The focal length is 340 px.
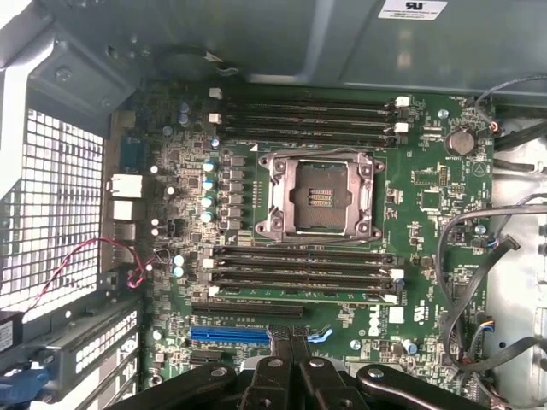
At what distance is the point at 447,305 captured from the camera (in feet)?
0.914

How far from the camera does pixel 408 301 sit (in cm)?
28.0

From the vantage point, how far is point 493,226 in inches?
10.90

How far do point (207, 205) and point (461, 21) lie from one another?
206 mm

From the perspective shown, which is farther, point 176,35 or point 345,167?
point 345,167

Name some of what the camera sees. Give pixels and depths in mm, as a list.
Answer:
- CPU socket (319, 195): 278 mm
- motherboard (427, 184): 279 mm

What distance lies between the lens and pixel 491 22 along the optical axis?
0.178 m

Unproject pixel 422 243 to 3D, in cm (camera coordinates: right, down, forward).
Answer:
(12.5, 2.8, 28.0)

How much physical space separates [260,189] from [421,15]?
0.162 metres

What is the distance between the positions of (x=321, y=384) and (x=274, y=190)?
0.195 metres

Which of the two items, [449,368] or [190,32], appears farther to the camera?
[449,368]

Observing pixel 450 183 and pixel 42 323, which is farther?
pixel 450 183

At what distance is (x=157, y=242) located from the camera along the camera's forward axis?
0.919ft

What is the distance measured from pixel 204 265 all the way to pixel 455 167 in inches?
8.71

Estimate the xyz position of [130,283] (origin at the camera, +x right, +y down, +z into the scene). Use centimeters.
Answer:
(-11.8, 6.1, 27.7)

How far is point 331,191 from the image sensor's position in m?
0.278

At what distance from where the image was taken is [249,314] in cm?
27.7

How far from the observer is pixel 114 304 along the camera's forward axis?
0.251 m
